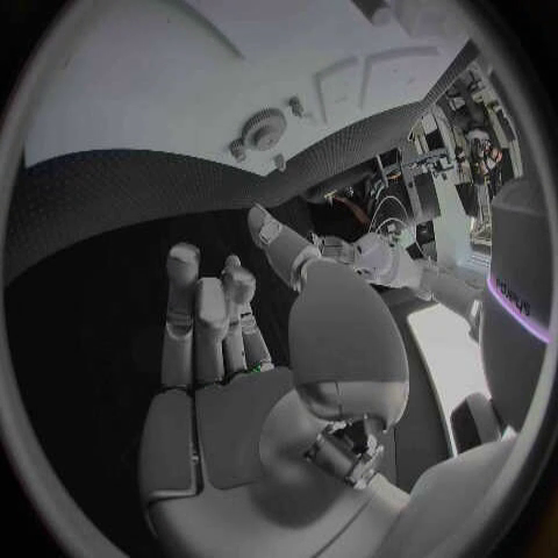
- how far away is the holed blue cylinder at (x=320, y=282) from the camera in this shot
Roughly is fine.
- no holed blue cylinder in view
- Point to a gear.
- (x=264, y=129)
